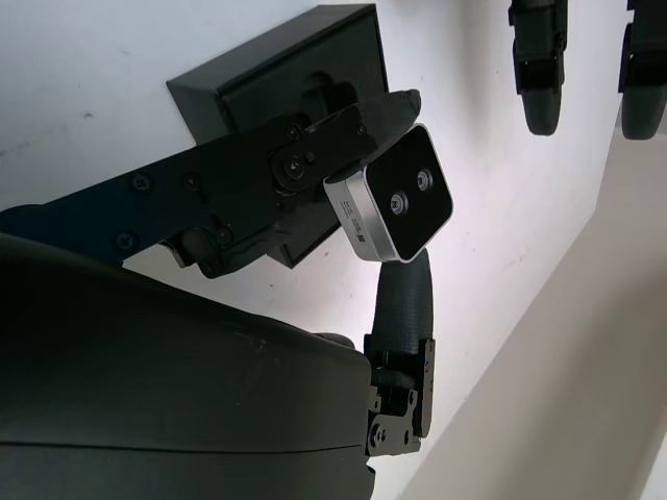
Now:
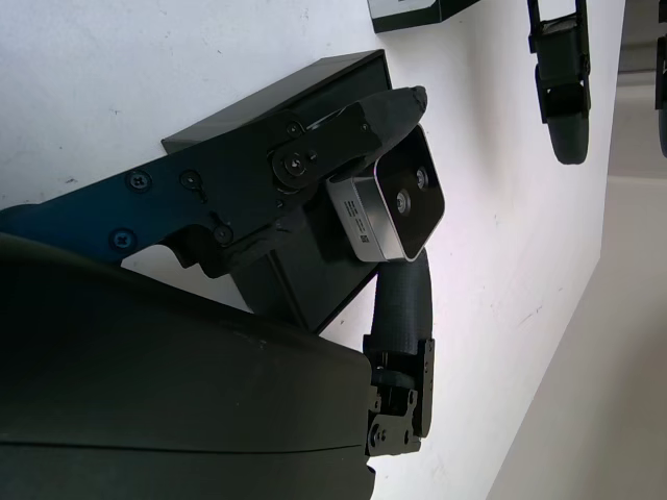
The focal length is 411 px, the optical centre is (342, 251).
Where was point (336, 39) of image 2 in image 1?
out of view
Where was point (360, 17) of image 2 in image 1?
out of view
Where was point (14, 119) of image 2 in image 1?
[37, 57]
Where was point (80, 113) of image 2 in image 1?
[94, 53]
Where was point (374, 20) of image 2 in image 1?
out of view
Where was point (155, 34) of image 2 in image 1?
out of view
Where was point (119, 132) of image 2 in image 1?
[129, 72]
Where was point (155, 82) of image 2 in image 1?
[162, 25]
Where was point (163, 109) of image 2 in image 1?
[168, 52]
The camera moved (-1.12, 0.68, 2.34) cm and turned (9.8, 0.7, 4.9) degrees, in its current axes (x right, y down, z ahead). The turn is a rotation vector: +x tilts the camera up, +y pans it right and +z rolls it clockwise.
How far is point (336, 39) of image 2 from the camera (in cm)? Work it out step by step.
Same point in image 1: out of view, so can't triangulate
Depth ≈ 19.8 cm
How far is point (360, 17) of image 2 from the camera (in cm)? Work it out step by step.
Same point in image 1: out of view, so can't triangulate
Depth ≈ 20.7 cm
